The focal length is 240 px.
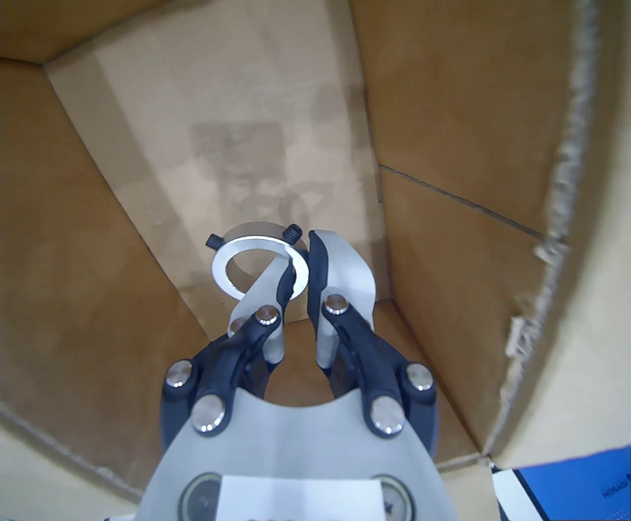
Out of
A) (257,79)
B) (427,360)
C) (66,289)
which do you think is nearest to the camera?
(66,289)

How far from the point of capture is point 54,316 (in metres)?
0.126

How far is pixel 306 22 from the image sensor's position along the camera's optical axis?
0.479ft

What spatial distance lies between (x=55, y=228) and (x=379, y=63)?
0.728 feet

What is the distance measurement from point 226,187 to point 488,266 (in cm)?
18.6

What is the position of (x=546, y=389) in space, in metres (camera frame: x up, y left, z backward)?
(-0.055, -0.097, -0.081)

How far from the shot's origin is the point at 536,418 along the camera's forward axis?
3.64 inches

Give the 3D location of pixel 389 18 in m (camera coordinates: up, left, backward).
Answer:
(0.111, -0.041, -0.104)

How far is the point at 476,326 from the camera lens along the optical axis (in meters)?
0.111

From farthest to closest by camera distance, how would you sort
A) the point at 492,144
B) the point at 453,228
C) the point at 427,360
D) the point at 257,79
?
the point at 427,360
the point at 257,79
the point at 453,228
the point at 492,144

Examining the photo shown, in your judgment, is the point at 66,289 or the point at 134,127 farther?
the point at 134,127

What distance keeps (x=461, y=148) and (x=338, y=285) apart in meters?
0.072

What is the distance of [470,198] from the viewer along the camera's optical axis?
9.1 centimetres

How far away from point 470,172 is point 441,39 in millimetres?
49

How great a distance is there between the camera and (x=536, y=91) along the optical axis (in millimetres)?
52

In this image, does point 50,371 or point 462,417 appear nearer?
point 50,371

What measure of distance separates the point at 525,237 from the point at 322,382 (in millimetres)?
190

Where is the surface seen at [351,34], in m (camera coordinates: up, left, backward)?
(0.146, -0.033, -0.150)

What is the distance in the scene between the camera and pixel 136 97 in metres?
0.162

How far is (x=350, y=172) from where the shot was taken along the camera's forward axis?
0.195 metres

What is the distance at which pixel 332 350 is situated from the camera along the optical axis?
0.270 ft

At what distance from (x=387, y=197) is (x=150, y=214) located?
205 mm

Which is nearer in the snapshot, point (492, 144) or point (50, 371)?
point (492, 144)
